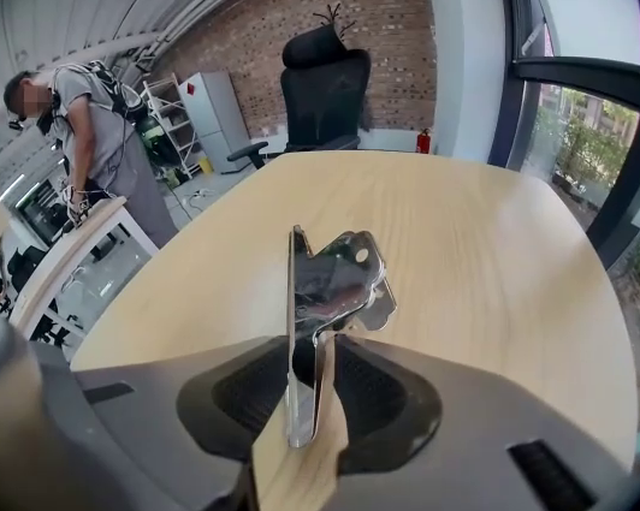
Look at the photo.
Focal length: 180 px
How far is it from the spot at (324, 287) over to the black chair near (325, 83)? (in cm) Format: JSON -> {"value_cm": 94.4}
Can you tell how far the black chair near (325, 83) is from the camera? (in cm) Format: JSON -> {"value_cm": 63.0}
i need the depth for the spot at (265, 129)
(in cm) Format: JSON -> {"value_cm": 232.5}
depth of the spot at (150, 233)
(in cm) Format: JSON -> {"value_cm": 75.1}
